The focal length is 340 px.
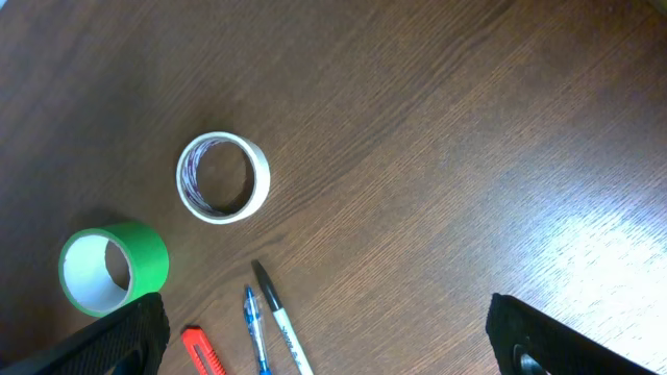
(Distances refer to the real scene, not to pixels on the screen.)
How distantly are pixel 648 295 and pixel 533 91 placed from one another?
0.20m

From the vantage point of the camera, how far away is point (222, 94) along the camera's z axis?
0.35m

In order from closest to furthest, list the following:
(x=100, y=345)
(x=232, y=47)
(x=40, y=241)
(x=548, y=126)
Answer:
(x=100, y=345)
(x=548, y=126)
(x=232, y=47)
(x=40, y=241)

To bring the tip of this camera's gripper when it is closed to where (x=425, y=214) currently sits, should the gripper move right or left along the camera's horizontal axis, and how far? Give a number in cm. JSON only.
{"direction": "right", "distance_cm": 9.1}

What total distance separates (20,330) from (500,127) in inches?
23.36

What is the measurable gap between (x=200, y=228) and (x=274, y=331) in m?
0.14

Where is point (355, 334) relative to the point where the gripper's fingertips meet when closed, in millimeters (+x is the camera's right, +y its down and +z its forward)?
(26, 115, 244)

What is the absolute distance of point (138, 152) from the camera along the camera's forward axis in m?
0.37

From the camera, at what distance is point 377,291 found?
0.33m

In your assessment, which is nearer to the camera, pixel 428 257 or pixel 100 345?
pixel 100 345

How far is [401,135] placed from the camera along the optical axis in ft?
1.06

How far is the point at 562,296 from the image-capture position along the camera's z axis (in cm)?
30.4

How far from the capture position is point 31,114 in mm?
394

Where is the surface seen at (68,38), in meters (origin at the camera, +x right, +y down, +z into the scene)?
(-0.298, -0.168, 0.380)

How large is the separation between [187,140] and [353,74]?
7.42 inches

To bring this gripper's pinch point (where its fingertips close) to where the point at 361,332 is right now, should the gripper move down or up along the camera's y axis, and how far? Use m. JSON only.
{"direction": "down", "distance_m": 0.112}

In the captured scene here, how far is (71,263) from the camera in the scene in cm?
34.3

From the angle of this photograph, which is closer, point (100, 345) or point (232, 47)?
point (100, 345)

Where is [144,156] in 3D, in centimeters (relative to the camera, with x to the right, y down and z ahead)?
(-20.5, -3.3, 37.1)

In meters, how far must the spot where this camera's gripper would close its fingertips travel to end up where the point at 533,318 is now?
0.05

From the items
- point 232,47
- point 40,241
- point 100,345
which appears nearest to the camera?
point 100,345

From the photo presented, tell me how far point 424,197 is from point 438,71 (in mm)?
118

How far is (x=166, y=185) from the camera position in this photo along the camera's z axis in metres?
0.37

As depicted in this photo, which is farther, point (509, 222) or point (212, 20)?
point (212, 20)

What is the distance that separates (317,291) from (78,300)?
24.1 cm

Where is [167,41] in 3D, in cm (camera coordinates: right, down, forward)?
(-17.4, -15.5, 35.9)

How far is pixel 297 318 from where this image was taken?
0.35 metres
